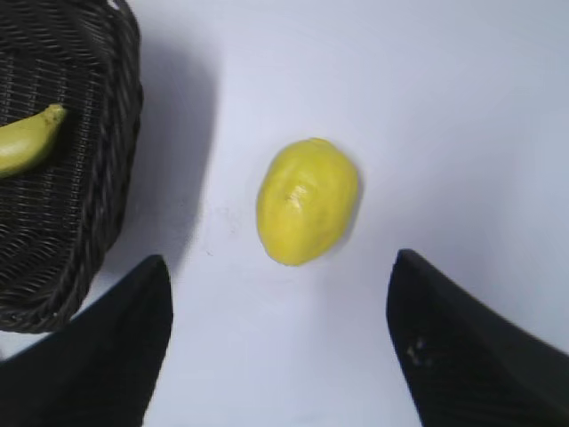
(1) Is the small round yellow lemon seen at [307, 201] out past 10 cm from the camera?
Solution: yep
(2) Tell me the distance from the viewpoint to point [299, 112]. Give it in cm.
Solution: 31.3 cm
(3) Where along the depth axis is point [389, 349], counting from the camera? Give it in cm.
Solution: 33.3 cm
